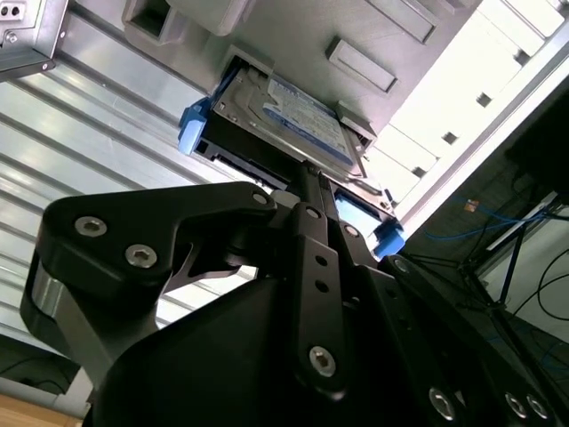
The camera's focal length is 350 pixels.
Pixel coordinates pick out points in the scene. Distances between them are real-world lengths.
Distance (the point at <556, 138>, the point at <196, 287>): 122.0 cm
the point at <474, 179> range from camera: 123.1 cm
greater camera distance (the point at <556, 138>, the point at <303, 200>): the point at <556, 138>
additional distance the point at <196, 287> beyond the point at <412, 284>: 29.7 cm
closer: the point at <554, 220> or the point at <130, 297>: the point at <130, 297>
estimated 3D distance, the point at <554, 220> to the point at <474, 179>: 27.4 cm
